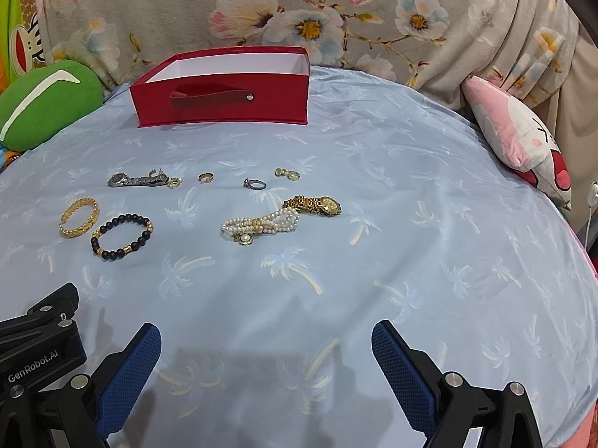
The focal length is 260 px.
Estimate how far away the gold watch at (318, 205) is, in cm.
26.9
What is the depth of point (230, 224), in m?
0.24
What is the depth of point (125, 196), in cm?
27.4
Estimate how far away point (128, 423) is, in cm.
12.7
